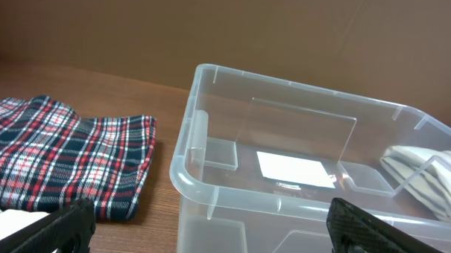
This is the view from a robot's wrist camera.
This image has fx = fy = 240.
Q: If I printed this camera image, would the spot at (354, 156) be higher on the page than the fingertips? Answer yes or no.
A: Yes
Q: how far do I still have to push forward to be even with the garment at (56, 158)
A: 15.8 centimetres
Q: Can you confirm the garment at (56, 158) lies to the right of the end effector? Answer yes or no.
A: No
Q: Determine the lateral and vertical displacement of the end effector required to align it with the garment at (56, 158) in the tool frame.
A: 17.9 centimetres left, then 8.2 centimetres down
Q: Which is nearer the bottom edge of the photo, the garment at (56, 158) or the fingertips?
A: The fingertips
